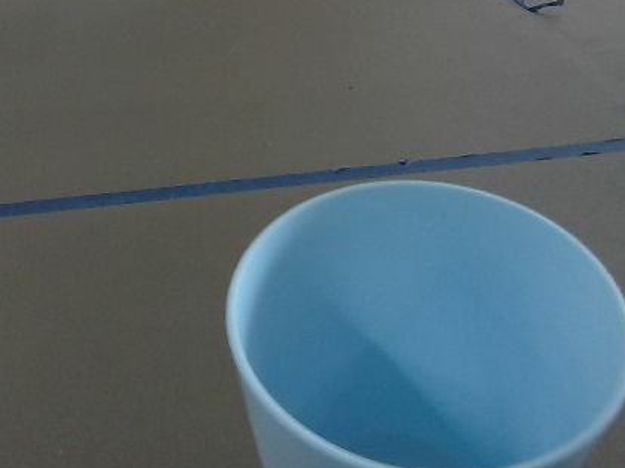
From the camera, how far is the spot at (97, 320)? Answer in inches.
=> approximately 9.9 inches
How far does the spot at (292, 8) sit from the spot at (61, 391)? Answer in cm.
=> approximately 33.1 centimetres
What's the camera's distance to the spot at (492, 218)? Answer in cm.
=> approximately 16.1 centimetres
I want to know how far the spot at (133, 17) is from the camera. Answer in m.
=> approximately 0.466 metres
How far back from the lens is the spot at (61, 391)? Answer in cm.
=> approximately 22.7 centimetres
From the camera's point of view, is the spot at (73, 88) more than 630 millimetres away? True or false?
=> false
